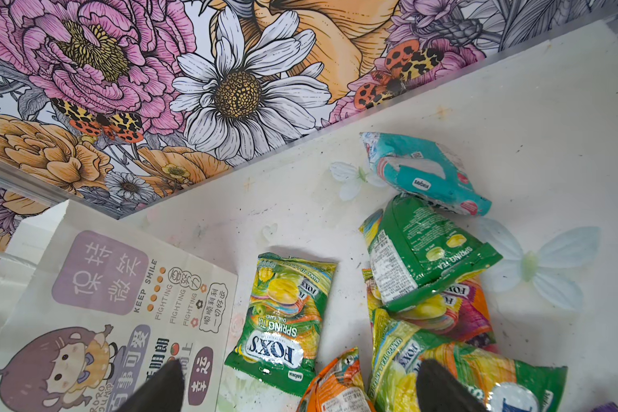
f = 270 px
Along the gripper's pointing direction, the green-yellow snack packet at (427, 254) lies ahead of the fingertips by 0.169m.
The sideways correction needed to align the end effector with the green-yellow snack packet at (427, 254) is 0.133m to the right.
